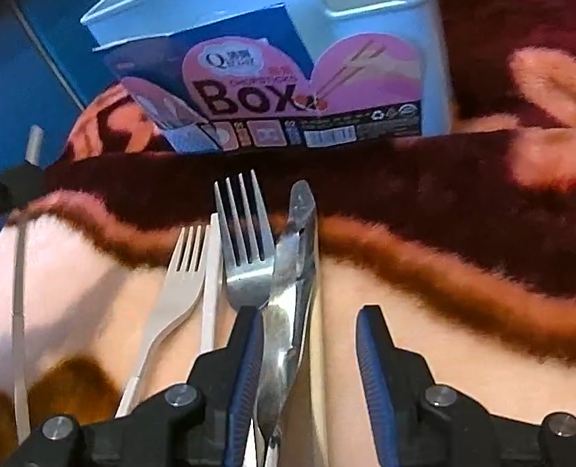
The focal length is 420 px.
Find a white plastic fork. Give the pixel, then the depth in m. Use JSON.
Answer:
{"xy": [178, 278], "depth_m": 0.196}

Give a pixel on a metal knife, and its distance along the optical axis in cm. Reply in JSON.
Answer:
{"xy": [294, 256], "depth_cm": 17.2}

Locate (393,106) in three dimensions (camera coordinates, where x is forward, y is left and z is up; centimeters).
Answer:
(18.9, -5.1, 6.1)

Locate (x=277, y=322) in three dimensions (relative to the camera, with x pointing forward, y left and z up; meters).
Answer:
(0.156, 0.004, -0.034)

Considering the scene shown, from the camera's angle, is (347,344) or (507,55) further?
(507,55)

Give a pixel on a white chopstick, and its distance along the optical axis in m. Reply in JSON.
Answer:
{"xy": [209, 318], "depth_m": 0.168}

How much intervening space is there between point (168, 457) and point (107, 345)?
14.2cm

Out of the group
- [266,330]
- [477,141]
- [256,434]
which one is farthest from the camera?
[477,141]

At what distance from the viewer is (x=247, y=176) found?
19.1 cm

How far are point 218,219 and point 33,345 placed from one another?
0.141 metres

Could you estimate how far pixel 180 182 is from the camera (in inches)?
9.51

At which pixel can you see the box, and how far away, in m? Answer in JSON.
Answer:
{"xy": [372, 13], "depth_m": 0.152}

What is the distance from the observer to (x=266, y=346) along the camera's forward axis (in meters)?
0.150

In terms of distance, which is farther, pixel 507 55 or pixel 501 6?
pixel 501 6

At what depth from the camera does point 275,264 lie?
6.93 inches

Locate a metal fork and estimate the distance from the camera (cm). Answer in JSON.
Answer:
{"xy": [244, 244], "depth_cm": 18.6}

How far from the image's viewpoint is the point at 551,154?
15.7 cm

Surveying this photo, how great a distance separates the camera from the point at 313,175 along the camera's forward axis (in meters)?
0.205

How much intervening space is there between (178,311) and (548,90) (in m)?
0.234

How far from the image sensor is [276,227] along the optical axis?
7.55 inches

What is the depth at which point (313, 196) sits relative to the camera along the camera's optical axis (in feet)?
0.609

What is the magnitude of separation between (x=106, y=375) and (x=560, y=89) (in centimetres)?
28.8
